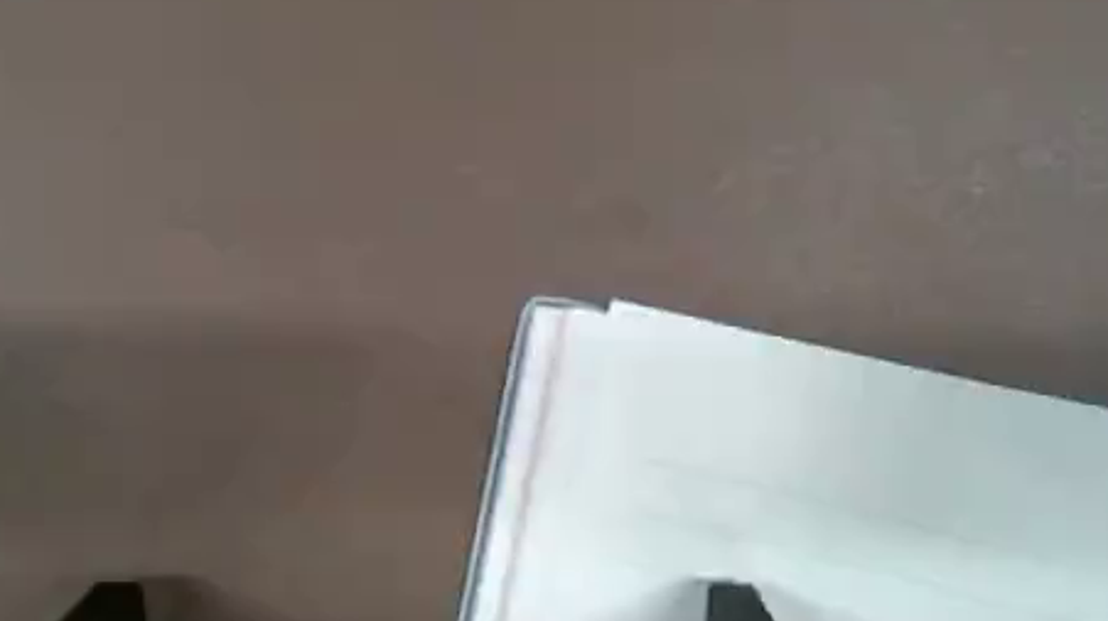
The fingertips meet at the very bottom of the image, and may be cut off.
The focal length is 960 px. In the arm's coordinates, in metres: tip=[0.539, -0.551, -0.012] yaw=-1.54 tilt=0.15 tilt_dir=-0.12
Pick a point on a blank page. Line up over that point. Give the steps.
Blank page: pixel (1025, 570)
Going straight down, the gripper lands at: (430, 599)
Error right in the image ≈ 0.087 m
Error up in the image ≈ 0.009 m
Image right, in the arm's axes = (cos(yaw), sin(yaw)) = (cos(-1.54), sin(-1.54)) = (0.031, -1.000)
Image up, in the arm's axes = (-sin(yaw), cos(yaw)) = (1.000, 0.031)
Move = error right · image right + error up · image up = 0.087 · (0.031, -1.000) + 0.009 · (1.000, 0.031) = (0.012, -0.087) m
Target = tip + move = (0.539, -0.551) + (0.012, -0.087) = (0.551, -0.638) m
Distance to move = √(0.012² + (-0.087)²) = 0.088 m
Lined up already (within 0.02 m)? 0.088 ≥ 0.02, so no
